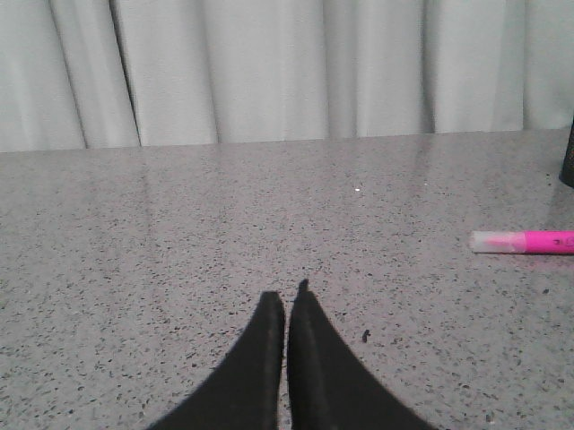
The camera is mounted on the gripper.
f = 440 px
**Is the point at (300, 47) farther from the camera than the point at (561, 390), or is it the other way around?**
point at (300, 47)

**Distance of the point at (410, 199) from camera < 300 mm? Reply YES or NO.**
NO.

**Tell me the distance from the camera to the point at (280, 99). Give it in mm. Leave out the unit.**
614

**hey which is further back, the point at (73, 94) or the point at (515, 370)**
point at (73, 94)

